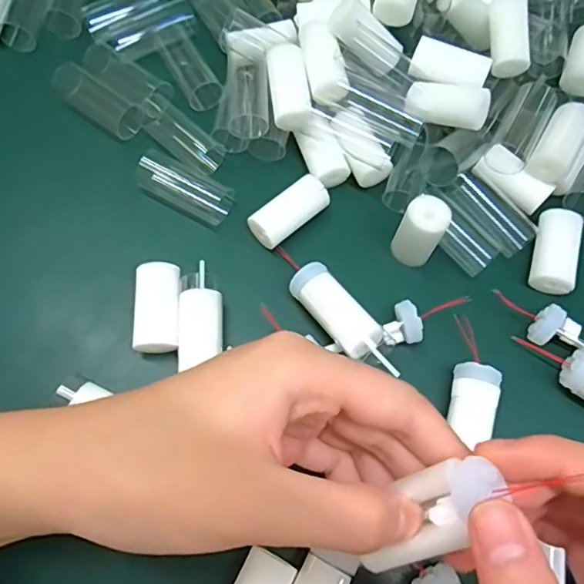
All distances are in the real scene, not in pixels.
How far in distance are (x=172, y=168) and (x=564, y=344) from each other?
219 mm

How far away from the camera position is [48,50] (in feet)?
1.083

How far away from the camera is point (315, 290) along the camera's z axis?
0.259 metres

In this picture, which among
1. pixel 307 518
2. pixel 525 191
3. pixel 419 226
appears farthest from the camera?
pixel 525 191

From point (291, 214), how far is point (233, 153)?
57 mm

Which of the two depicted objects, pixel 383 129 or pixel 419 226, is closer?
pixel 419 226

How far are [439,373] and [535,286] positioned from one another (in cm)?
6.9

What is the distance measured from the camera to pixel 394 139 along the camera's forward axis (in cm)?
29.4

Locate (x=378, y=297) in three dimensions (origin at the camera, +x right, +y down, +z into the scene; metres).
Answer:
(0.047, 0.003, 0.292)

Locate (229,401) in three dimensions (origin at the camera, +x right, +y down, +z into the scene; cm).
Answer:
(-1.8, 3.2, 15.8)

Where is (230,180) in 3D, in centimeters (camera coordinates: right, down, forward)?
(-3.4, -6.1, 30.0)

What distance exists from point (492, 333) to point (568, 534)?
0.104 metres

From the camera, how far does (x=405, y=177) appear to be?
0.950ft

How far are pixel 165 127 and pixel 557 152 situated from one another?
0.213 metres

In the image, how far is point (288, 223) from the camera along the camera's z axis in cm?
27.6

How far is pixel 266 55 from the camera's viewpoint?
0.955ft

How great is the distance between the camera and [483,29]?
310 mm

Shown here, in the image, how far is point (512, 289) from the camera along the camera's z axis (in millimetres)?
281

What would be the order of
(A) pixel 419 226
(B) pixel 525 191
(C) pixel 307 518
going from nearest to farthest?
(C) pixel 307 518
(A) pixel 419 226
(B) pixel 525 191

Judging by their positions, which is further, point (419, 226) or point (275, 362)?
point (419, 226)

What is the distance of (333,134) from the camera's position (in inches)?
11.63

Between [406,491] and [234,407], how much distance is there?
0.058 m

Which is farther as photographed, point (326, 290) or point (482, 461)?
point (326, 290)
